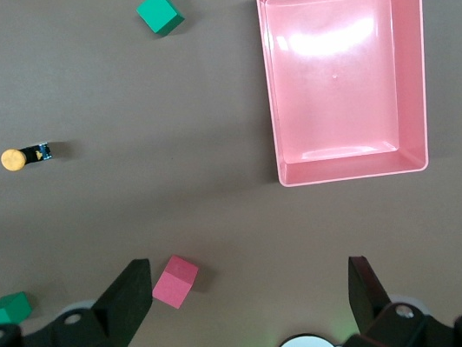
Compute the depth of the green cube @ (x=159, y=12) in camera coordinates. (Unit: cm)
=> 54.2 cm
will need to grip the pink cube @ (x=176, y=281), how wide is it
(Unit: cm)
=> 6.0 cm
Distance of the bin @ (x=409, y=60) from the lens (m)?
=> 0.554 m
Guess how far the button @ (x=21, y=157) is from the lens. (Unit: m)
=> 0.556 m
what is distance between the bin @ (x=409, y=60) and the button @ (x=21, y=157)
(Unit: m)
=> 0.667 m
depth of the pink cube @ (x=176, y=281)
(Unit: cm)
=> 62.9 cm
